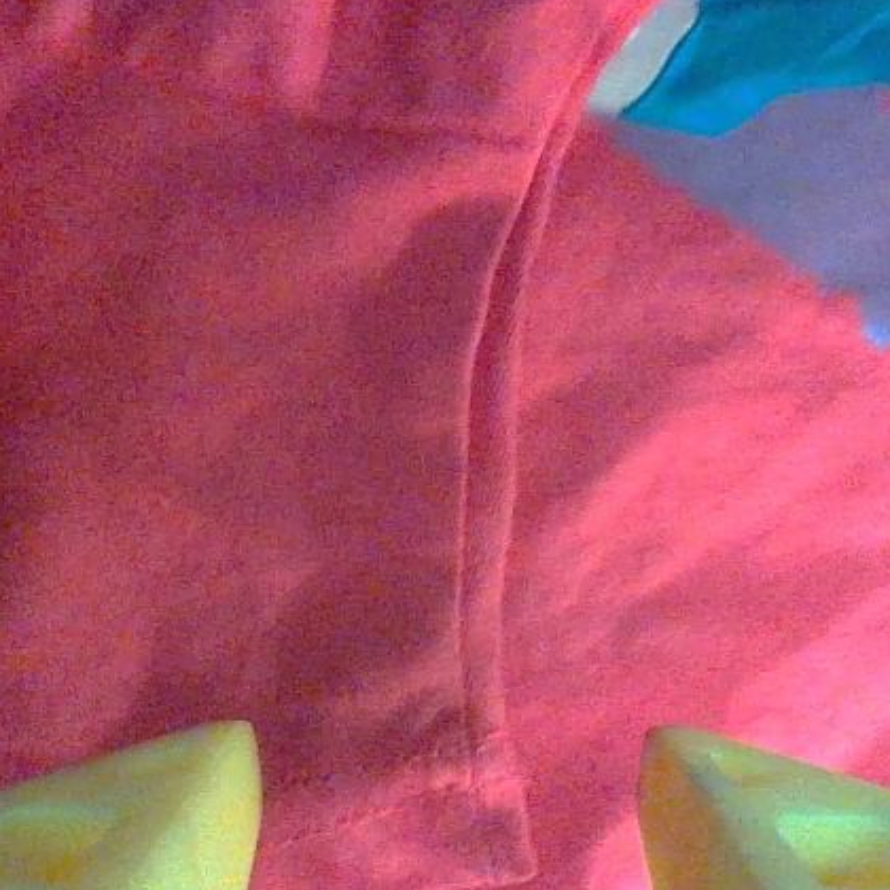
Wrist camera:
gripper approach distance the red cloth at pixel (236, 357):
26 millimeters.
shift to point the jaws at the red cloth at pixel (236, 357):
26 millimeters to the left, then 40 millimeters up.
